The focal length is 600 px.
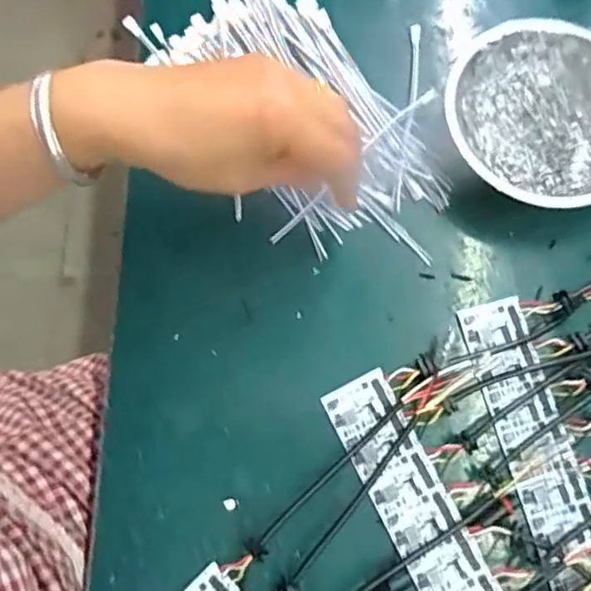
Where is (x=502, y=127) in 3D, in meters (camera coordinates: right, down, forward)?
(0.139, -0.113, 0.390)

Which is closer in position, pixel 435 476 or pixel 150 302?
pixel 435 476

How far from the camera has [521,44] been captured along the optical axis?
38.0cm

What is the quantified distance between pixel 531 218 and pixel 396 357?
0.429ft

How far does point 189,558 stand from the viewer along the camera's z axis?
341 millimetres

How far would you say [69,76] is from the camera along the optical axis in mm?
308

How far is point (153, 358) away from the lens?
374 mm

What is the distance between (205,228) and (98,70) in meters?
0.12

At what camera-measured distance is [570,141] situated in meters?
0.38

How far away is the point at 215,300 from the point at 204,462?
9.7 centimetres

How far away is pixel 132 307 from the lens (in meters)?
0.38

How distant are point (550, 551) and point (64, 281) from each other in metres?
1.02

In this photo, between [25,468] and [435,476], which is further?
[25,468]

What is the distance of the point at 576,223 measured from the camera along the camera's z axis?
1.247ft

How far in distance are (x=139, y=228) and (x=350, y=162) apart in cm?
14.8

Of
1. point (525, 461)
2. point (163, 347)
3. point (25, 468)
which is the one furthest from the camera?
point (25, 468)

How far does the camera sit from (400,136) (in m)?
0.39

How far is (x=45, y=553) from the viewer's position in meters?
0.37

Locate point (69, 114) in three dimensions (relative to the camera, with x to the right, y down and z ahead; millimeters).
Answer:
(-109, -88, 301)

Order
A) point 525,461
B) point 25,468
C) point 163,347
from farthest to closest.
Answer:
1. point 25,468
2. point 163,347
3. point 525,461

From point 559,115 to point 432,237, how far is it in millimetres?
123

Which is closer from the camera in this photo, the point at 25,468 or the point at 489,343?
the point at 489,343

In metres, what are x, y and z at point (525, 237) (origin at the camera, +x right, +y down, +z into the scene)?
(0.151, -0.038, 0.381)
